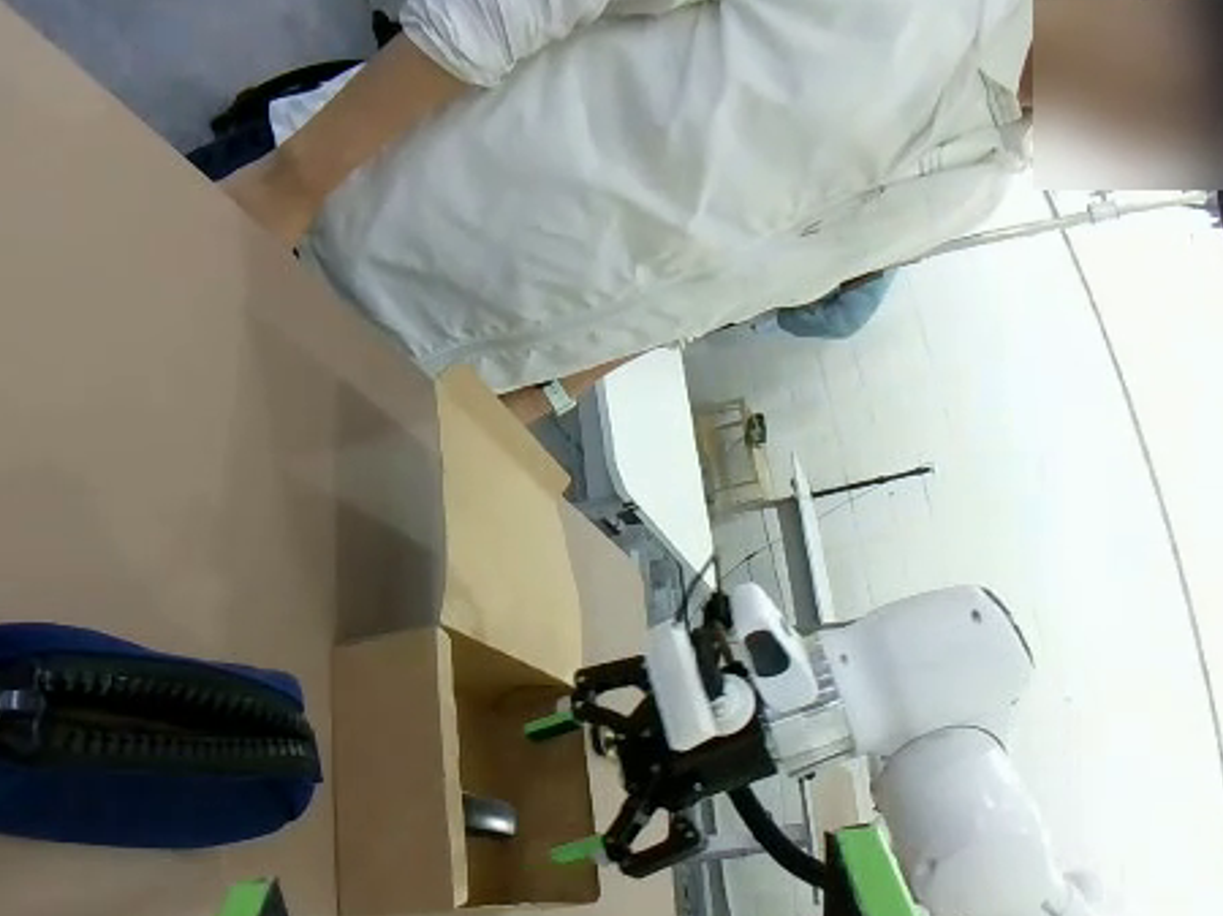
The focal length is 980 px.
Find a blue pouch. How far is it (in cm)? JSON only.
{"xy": [36, 729], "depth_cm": 31.6}
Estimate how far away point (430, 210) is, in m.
0.767
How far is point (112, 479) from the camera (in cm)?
48.4
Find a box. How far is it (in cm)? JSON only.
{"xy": [436, 702], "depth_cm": 60.4}
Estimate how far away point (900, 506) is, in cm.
421.2
